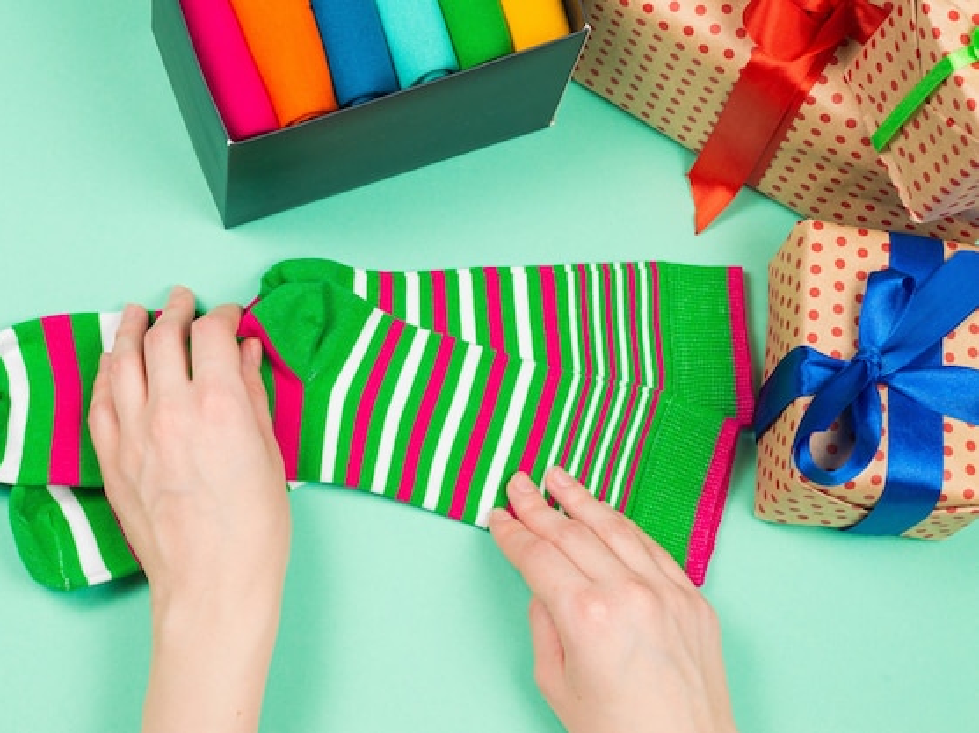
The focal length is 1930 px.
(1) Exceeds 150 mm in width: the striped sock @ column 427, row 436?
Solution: No
